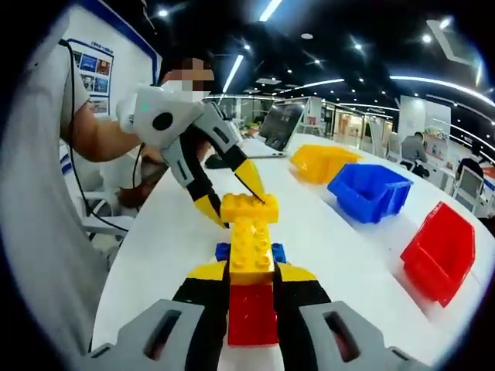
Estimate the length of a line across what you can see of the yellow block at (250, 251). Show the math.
Real size ≈ 2.9 cm
Endpoints: (230, 251), (271, 251)
Size in the image = 271 − 230 = 41 px
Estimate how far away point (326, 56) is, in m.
2.532
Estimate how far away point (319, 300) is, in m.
0.059
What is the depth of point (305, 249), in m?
0.193
